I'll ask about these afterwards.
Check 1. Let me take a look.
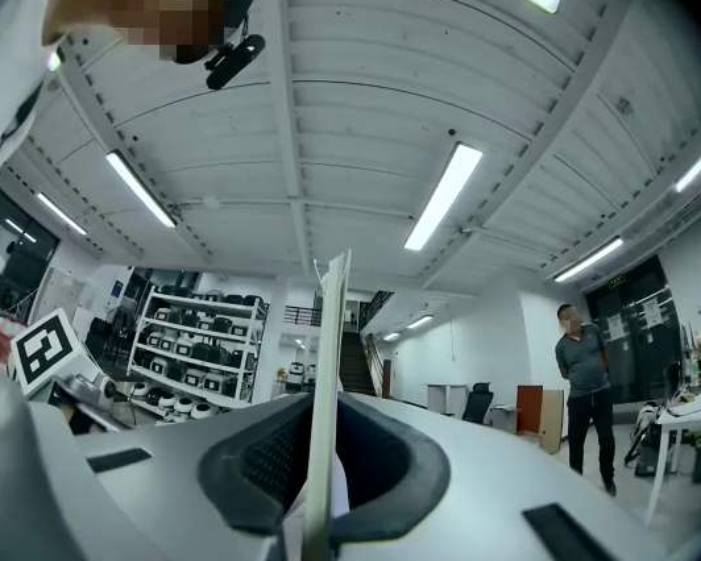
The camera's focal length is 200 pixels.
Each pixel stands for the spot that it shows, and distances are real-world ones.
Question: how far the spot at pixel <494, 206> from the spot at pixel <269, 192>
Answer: I get 2.46 meters.

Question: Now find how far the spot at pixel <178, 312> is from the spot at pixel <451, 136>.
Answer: About 4.30 meters apart.

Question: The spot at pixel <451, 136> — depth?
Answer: About 1.41 meters.

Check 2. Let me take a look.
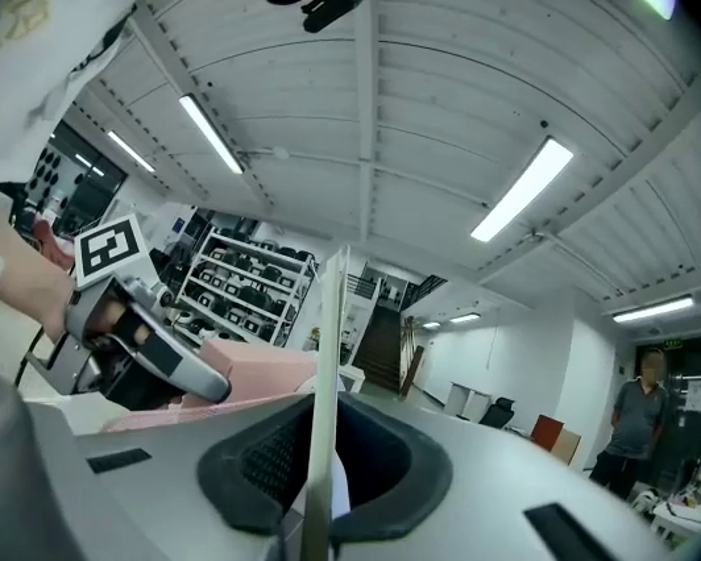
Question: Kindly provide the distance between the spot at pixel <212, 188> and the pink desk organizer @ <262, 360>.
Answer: About 5.11 meters, straight-line.

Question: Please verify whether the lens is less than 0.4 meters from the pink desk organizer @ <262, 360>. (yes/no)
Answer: Yes

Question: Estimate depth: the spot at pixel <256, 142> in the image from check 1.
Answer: 1.54 meters or so.

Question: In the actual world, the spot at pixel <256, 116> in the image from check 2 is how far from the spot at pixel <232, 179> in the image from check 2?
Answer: Close to 1.81 meters.

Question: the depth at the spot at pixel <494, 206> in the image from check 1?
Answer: Maybe 1.82 meters.

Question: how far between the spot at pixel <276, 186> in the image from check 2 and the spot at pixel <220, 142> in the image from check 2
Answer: Somewhere around 1.28 meters.

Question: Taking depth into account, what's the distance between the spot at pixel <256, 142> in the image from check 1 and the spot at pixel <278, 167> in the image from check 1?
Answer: They're about 0.33 meters apart.

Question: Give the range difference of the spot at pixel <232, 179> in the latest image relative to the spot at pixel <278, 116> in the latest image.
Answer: It's 1.43 meters farther away.

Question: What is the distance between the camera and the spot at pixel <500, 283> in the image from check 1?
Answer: Around 3.03 meters.

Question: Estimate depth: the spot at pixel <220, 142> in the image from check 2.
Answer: About 1.84 meters.

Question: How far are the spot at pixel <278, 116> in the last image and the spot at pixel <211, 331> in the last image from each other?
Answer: They're about 3.40 meters apart.

